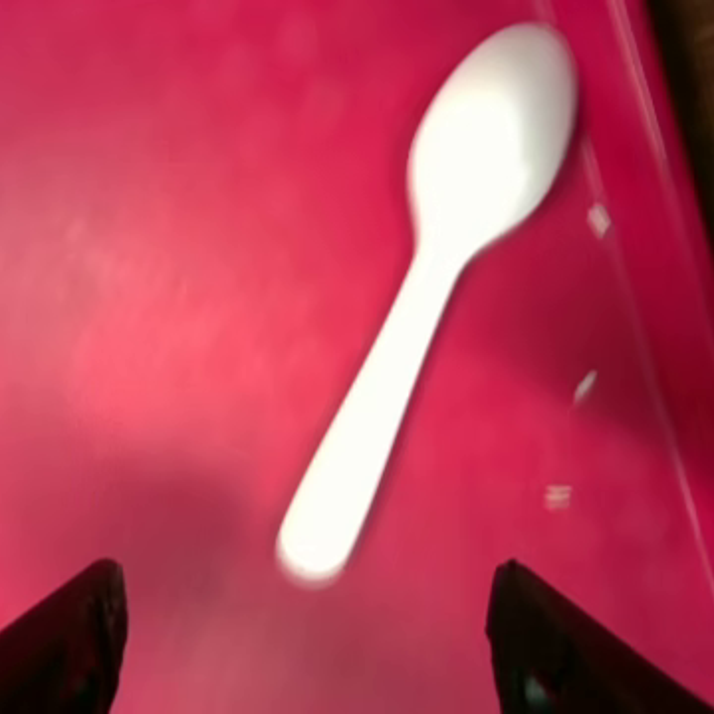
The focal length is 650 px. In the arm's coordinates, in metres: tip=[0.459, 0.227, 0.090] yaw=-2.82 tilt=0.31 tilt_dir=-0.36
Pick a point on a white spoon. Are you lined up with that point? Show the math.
White spoon: at (423, 298)
Going straight down, the gripper lands at: (388, 408)
Error right in the picture ≈ 0.009 m
Error up in the picture ≈ 0.032 m
Picture right, in the arm's axes = (cos(yaw), sin(yaw)) = (cos(-2.82), sin(-2.82)) = (-0.949, -0.316)
Picture up, in the arm's axes = (-sin(yaw), cos(yaw)) = (0.316, -0.949)
Move = error right × picture right + error up × picture up = 0.009 × (-0.949, -0.316) + 0.032 × (0.316, -0.949) = (0.002, -0.033) m
Target = tip + move = (0.459, 0.227) + (0.002, -0.033) = (0.461, 0.194) m
Length of the move = √(0.002² + (-0.033)²) = 0.033 m
Lined up (within 0.02 m)? 0.033 ≥ 0.02, so no
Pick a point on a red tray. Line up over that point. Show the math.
Red tray: at (76, 238)
Going straight down, the gripper lands at: (388, 408)
Error right in the picture ≈ -0.098 m
Error up in the picture ≈ 0.045 m
Picture right, in the arm's axes = (cos(yaw), sin(yaw)) = (cos(-2.82), sin(-2.82)) = (-0.949, -0.316)
Picture up, in the arm's axes = (-sin(yaw), cos(yaw)) = (0.316, -0.949)
Move = error right × picture right + error up × picture up = -0.098 × (-0.949, -0.316) + 0.045 × (0.316, -0.949) = (0.107, -0.012) m
Target = tip + move = (0.459, 0.227) + (0.107, -0.012) = (0.566, 0.215) m
Length of the move = √(0.107² + (-0.012)²) = 0.108 m
Lined up before the move (within 0.02 m)? 0.108 ≥ 0.02, so no
